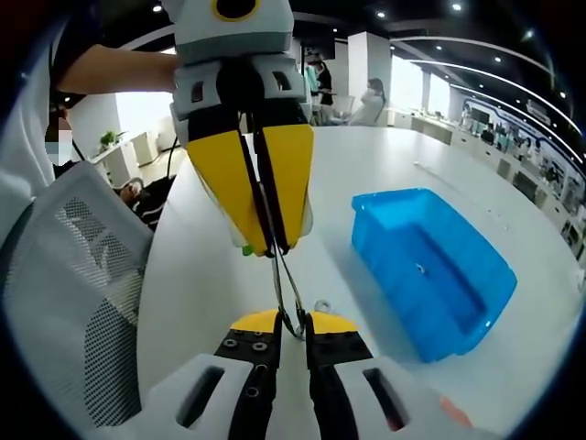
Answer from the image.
Q: i need the depth for the washer near (321, 305)
A: 0.149 metres
Q: What's the depth to the point at (146, 280)?
A: 0.161 metres
Q: Say how much deeper the point at (216, 299) sits than the point at (435, 328).
A: 0.064 metres
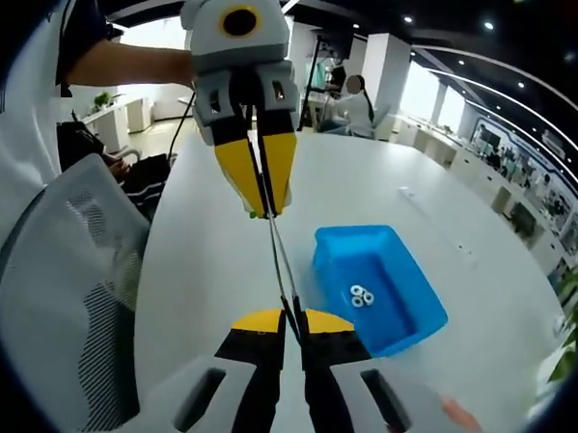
Q: i need the depth for the point at (344, 138)
A: 0.821 metres
Q: What's the depth to the blue container near (408, 280)?
A: 0.225 metres
